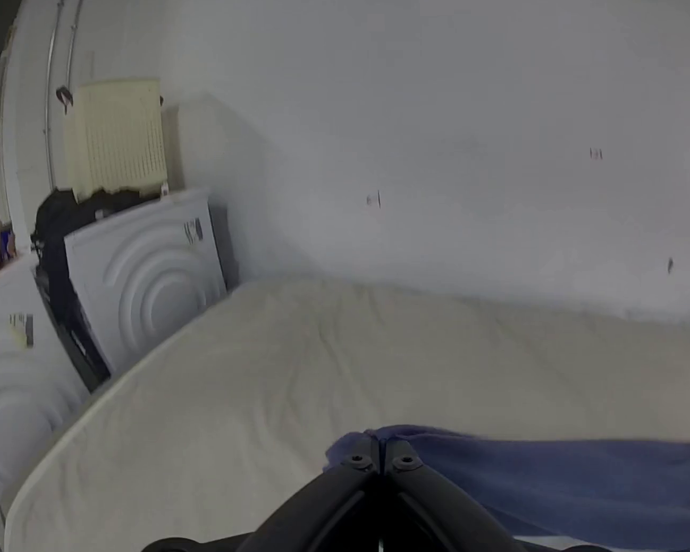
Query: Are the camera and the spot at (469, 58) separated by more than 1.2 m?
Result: no
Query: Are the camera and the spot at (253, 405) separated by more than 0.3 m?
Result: yes
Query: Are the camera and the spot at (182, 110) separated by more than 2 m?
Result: no
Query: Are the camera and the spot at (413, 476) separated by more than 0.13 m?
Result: no
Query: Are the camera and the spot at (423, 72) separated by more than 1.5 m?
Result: no
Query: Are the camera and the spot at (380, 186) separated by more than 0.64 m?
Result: yes
